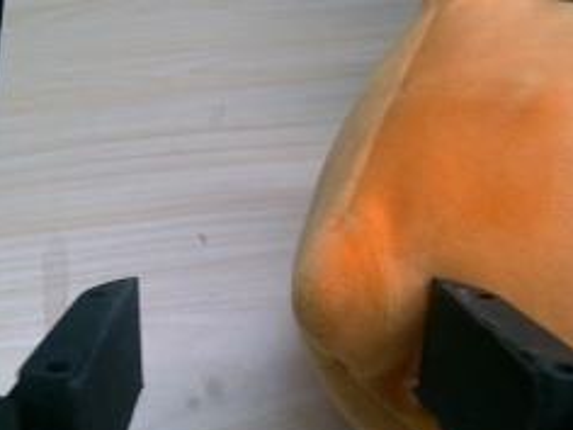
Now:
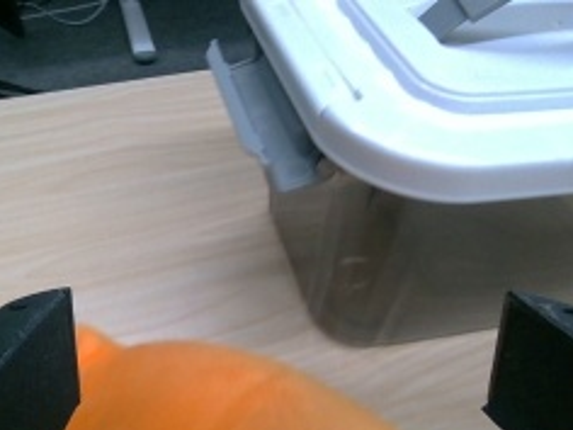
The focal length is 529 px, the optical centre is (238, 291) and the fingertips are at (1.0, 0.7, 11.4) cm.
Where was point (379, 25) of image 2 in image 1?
out of view
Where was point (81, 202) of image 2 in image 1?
[238, 18]
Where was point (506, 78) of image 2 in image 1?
out of view
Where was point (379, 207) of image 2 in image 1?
out of view
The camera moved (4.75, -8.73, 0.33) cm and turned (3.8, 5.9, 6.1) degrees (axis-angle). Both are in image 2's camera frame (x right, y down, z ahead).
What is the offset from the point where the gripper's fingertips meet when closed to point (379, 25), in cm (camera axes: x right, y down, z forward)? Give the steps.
Same point in image 1: out of view, so can't triangulate
Estimated depth ≈ 20.3 cm
Right of the camera = (x - centre x) × depth / focal length = (379 - 238) × 20.3 / 529 = 5.4 cm
Down from the camera = (y - centre y) × depth / focal length = (25 - 291) × 20.3 / 529 = -10.2 cm
Offset = (right, down, depth) - fingertips = (5.4, -10.2, 20.3) - (1.0, 0.7, 11.4) = (4.4, -10.9, 8.9) cm
Is that point where the fingertips would close? no
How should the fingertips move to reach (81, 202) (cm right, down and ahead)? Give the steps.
Same point in image 1: (238, 18)
Lens distortion: small
Corrected for the turn = (238, 18) rotated by (-3.8, -5.9, -6.1) degrees = (158, 63)
Parallax in y = 63 - 202 = -139 px
Pixels from centre = 63 - 291 = -228 px
Depth = (focal length × move down - pixels from centre × move ahead) / parallax = (529 × (-8.73) - (-228) × 0.33) / (-139) = (-4618.17 - (-75.24)) / (-139) = -4542.93 / (-139) = 32.7 cm
Right of the camera = (x - centre x) × depth / focal length = (81 - 238) × 32.7 / 529 = -9.7 cm
Down from the camera = (y - centre y) × depth / focal length = (202 - 291) × 32.7 / 529 = -5.5 cm
Offset = (right, down, depth) - fingertips = (-9.7, -5.5, 32.7) - (1.0, 0.7, 11.4) = (-10.7, -6.2, 21.3) cm
Is that point where the fingertips would close? no
